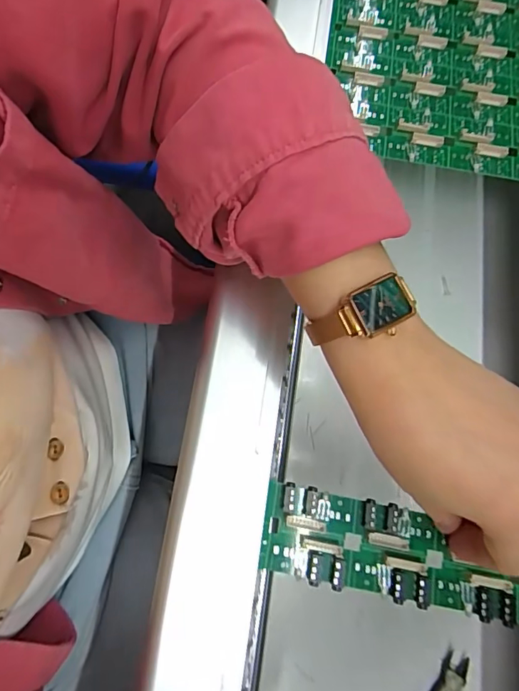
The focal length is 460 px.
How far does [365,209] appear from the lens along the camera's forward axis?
194 millimetres

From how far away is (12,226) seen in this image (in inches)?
6.98

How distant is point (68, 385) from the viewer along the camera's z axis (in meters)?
0.293

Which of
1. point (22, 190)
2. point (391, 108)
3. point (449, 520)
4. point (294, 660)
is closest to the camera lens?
point (22, 190)

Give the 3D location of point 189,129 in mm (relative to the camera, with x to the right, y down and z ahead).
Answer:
(-32, -98, 192)

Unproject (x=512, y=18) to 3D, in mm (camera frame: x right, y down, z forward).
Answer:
(191, -248, 328)

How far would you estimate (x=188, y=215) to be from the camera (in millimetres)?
212

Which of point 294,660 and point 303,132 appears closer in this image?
point 303,132

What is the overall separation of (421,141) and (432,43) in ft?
0.279

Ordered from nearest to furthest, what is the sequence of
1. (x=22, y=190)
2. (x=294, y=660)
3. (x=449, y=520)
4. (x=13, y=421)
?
1. (x=22, y=190)
2. (x=13, y=421)
3. (x=449, y=520)
4. (x=294, y=660)

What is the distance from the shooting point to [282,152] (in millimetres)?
180

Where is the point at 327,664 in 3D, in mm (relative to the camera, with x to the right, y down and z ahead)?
(45, 216, 375)

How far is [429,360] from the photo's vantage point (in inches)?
7.79

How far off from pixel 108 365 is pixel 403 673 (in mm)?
297

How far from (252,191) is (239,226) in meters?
0.016

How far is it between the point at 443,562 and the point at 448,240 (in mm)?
254

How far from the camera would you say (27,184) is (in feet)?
0.585

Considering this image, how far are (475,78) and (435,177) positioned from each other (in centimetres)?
9.3

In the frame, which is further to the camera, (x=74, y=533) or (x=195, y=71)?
(x=74, y=533)

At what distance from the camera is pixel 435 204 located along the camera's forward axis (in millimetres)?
409

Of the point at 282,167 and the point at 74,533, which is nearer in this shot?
the point at 282,167

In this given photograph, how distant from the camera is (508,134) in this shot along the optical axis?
1.031 feet

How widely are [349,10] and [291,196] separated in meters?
0.236
